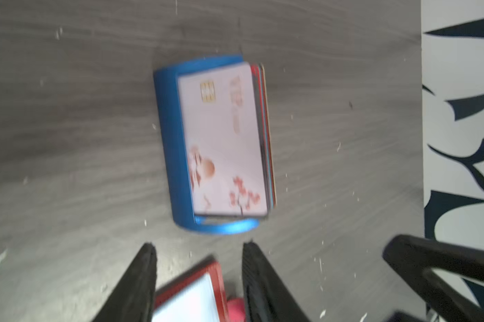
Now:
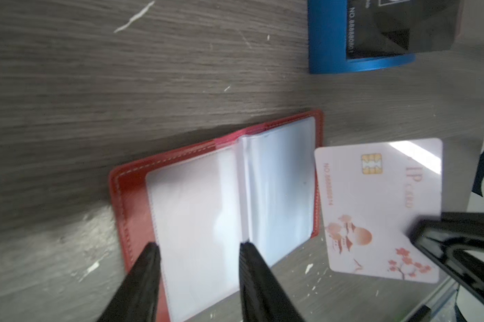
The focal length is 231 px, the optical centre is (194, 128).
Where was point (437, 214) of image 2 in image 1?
moved
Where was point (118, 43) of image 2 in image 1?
out of view
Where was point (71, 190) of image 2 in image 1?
out of view
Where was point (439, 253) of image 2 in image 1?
moved
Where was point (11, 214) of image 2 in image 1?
out of view
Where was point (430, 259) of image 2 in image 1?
moved
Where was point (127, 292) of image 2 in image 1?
on the gripper
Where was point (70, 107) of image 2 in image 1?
out of view
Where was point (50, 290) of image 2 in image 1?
out of view
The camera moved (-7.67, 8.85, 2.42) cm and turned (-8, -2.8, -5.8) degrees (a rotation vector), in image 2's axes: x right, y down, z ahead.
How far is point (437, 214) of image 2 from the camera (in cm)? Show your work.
Same point in image 1: it moved, so can't triangulate
Depth: about 11.6 cm
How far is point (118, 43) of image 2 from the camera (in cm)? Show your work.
Same point in image 1: out of view, so can't triangulate
Depth: about 10.2 cm
